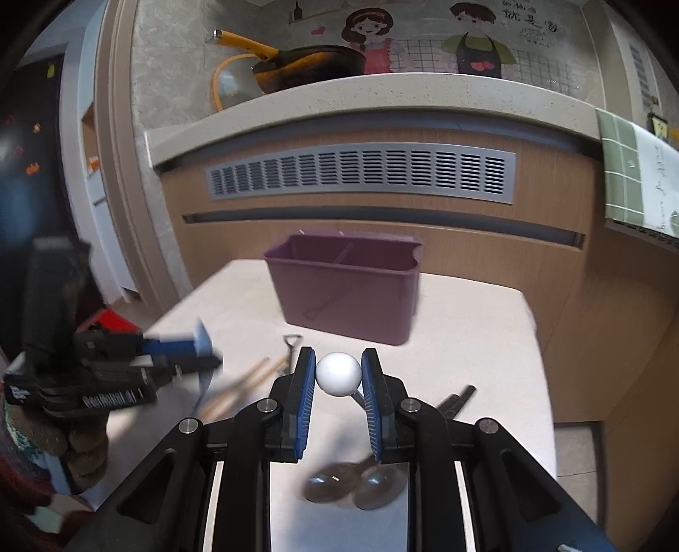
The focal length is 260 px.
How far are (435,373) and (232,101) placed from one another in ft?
3.123

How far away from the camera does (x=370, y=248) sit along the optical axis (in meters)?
0.334

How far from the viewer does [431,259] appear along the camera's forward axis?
16.48 inches

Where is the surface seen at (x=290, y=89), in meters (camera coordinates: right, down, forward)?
(-0.076, -0.316, 0.323)

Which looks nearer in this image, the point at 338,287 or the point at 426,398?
the point at 426,398

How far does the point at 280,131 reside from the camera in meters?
0.395

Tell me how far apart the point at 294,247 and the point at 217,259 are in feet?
1.148

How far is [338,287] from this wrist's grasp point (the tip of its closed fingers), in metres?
0.167

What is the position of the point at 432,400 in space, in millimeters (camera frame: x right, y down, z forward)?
(96, 114, 235)

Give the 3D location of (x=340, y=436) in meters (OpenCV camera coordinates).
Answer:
(0.003, 0.138, 0.215)

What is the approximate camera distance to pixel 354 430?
0.720ft

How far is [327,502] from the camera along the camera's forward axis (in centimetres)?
15.9

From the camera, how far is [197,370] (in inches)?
6.37

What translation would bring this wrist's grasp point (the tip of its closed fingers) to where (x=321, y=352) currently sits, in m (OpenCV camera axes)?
(-0.021, 0.043, 0.184)

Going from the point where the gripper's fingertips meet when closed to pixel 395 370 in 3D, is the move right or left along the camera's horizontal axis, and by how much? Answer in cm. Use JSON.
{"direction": "right", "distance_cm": 6.3}

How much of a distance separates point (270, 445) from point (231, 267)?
0.538 m

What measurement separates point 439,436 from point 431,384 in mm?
216

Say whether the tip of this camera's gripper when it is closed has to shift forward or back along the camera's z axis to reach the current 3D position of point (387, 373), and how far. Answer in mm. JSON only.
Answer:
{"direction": "forward", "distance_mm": 146}

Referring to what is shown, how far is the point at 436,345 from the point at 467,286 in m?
0.151

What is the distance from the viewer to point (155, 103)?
44.4 cm

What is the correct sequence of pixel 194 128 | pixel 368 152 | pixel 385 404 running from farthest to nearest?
pixel 194 128
pixel 368 152
pixel 385 404

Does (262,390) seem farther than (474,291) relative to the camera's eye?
No

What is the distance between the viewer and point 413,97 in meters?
0.276

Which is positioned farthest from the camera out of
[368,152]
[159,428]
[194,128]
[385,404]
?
[194,128]

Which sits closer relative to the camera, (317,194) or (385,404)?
(385,404)

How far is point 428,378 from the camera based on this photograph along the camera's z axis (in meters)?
0.260

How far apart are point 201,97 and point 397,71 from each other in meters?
0.664
